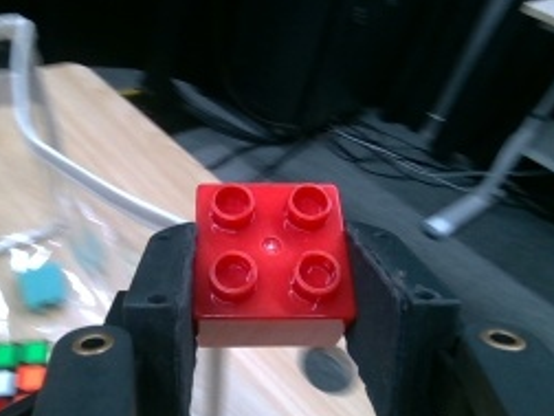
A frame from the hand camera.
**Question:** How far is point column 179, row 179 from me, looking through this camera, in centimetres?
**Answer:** About 53.7 centimetres.

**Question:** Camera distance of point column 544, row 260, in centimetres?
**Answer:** About 171.8 centimetres.

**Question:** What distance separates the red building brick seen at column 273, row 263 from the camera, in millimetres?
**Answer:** About 95 millimetres.

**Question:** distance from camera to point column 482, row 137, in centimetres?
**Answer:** About 195.8 centimetres.

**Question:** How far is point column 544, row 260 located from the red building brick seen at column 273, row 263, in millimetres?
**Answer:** About 1867 millimetres.

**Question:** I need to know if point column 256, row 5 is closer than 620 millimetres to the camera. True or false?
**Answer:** False.

